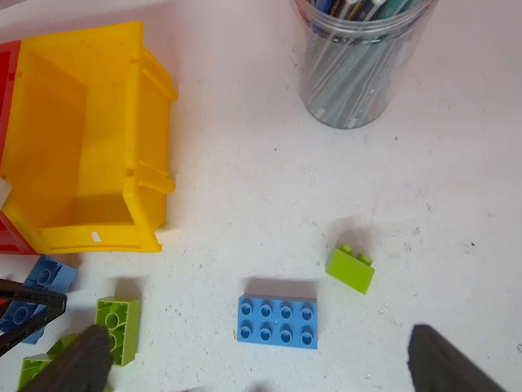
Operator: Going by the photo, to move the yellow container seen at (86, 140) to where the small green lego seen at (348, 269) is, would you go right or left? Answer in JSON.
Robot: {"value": "right"}
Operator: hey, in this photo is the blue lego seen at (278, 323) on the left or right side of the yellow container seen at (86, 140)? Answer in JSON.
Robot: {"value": "right"}
